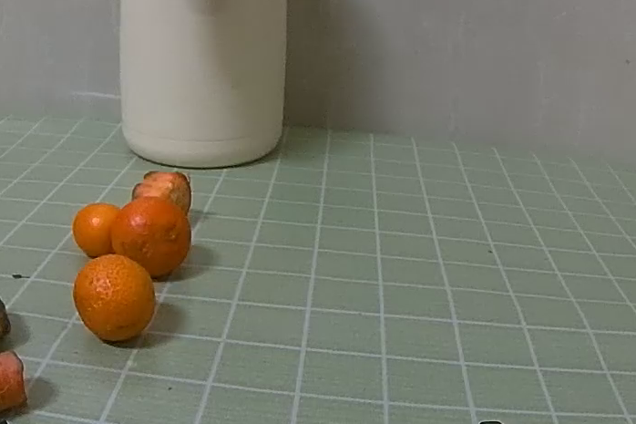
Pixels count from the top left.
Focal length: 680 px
Should the robot plan a wider path for the white jug seen at 201,5 than for the small orange fruit seen at 110,288?
Yes.
If a gripper is opened to exactly fit the white jug seen at 201,5 and then used on the small orange fruit seen at 110,288, would the opening be too narrow or too wide?
Too wide.
Using a depth slice that isolates whichever of the small orange fruit seen at 110,288 and the white jug seen at 201,5 is nearer, would the slice contain the white jug seen at 201,5?
No.
First claim: the small orange fruit seen at 110,288 is nearer the camera than the white jug seen at 201,5. Second claim: the white jug seen at 201,5 is nearer the camera than the small orange fruit seen at 110,288. Which is true, the second claim or the first claim?
The first claim.
